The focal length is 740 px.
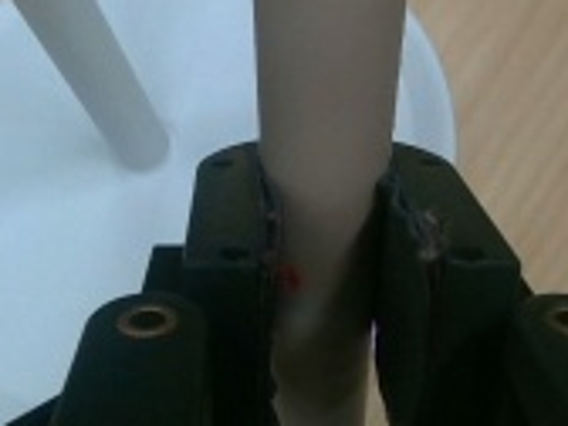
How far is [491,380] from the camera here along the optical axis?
0.079 metres

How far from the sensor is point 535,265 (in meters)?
0.228

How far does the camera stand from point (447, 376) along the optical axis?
0.079m

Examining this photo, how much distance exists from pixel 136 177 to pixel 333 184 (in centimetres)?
17.5

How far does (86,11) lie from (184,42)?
0.267 feet

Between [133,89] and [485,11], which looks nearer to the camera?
[133,89]

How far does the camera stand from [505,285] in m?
0.076

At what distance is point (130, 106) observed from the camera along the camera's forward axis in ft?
0.746

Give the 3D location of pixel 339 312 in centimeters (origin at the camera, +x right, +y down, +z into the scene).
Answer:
(0.7, 1.3, 9.7)

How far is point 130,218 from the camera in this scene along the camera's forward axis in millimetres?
247

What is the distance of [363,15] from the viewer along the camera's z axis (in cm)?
7.7

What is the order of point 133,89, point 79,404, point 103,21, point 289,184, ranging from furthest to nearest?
point 133,89
point 103,21
point 289,184
point 79,404

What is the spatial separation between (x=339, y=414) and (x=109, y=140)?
15.9 cm

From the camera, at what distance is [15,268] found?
24.5 centimetres

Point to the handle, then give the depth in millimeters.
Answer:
(329, 82), 81 millimeters

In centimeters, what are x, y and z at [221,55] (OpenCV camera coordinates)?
(-2.3, -5.8, 26.7)

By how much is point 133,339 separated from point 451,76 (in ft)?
0.700

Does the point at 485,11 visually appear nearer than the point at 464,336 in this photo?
No
